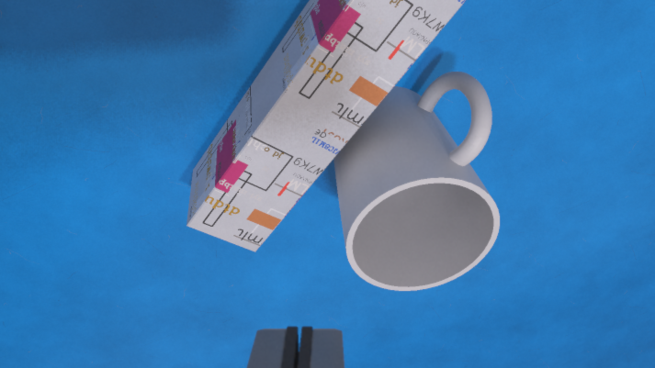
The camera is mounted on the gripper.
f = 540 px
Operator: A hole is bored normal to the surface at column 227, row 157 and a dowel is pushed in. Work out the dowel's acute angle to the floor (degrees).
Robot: 0
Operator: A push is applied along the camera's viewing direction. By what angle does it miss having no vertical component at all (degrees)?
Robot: 50
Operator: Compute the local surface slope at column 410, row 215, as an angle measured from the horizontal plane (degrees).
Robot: 87
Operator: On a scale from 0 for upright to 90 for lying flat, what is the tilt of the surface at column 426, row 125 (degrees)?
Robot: 4
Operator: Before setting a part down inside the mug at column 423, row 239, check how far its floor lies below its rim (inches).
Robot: 3.7
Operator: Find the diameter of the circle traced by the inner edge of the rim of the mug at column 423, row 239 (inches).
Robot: 2.9
